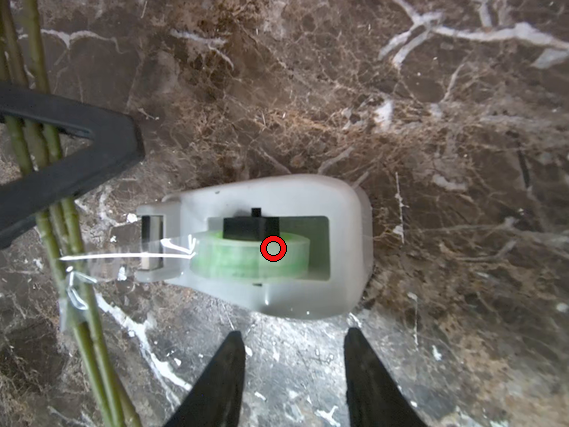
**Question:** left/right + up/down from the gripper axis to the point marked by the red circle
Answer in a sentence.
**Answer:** Aligning the claw with the point marked by the red circle in the end effector's frame takes 0 inches to the left and 1 inch up.

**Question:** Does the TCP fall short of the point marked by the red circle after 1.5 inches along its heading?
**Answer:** no

